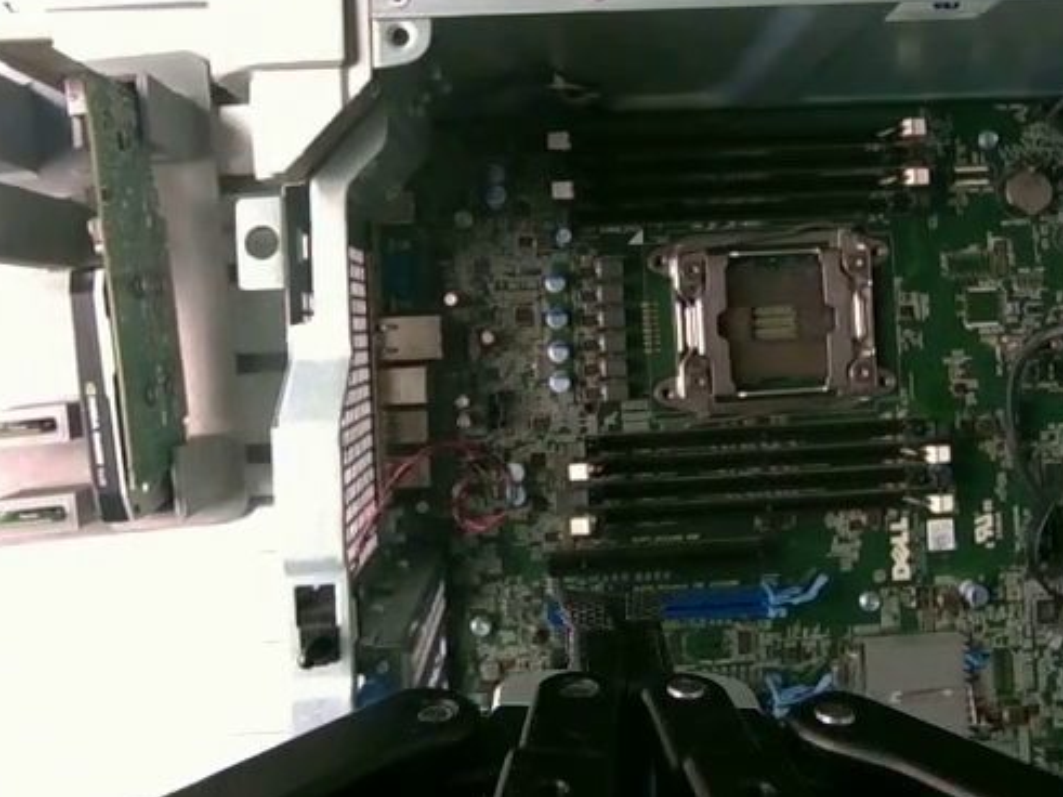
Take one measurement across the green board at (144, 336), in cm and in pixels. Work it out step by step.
True span ≈ 16.4 cm
Opposite edges: (116, 80), (163, 507)
Apparent span = sqrt((163 - 116)^2 + (507 - 80)^2) = 430 px
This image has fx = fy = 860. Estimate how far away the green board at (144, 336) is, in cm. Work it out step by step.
Distance = focal length * true span / apparent span = 860 * 16.4 / 430 = 32.8 cm
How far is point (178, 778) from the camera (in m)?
0.368
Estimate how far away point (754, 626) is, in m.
0.360
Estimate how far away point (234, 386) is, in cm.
37.4
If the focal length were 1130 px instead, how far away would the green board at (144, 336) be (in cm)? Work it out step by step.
Distance = focal length * true span / apparent span = 1130 * 16.4 / 430 = 43.1 cm
